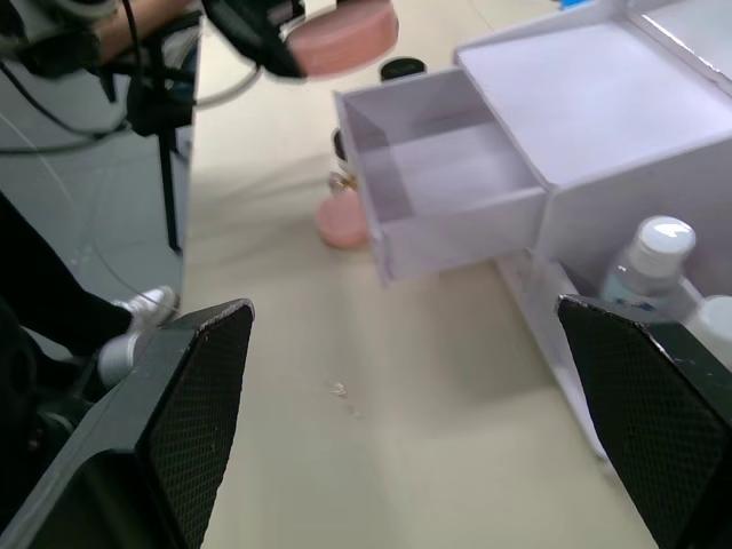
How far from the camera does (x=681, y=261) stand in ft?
0.700

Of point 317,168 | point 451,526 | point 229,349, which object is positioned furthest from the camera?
point 317,168

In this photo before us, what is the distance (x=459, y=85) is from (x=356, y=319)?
19.1cm

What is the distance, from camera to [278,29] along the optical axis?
0.230m

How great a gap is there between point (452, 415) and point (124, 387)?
0.254m

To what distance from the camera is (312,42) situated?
215 mm

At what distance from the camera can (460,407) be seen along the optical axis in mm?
290

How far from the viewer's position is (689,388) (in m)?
0.062

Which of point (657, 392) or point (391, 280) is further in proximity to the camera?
point (391, 280)

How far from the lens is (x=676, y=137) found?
9.65 inches

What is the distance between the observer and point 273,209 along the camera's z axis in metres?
0.421

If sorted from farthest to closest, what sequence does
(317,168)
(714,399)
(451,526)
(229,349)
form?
(317,168) → (451,526) → (229,349) → (714,399)

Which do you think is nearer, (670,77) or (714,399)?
(714,399)

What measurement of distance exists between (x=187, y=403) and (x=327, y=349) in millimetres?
263

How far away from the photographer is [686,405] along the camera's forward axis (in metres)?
0.063

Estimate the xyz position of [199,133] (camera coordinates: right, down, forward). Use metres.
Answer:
(-0.191, -0.157, 0.510)

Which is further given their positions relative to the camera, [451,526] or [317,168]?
[317,168]

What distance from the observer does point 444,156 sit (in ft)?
1.073

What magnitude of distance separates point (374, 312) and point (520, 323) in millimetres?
106

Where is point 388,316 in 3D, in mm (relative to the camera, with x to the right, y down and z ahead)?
(16, 34, 337)

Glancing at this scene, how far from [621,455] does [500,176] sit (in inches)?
9.83

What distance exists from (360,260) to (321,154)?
0.480 ft

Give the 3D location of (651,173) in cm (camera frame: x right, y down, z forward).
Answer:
(15.2, -5.2, 23.6)
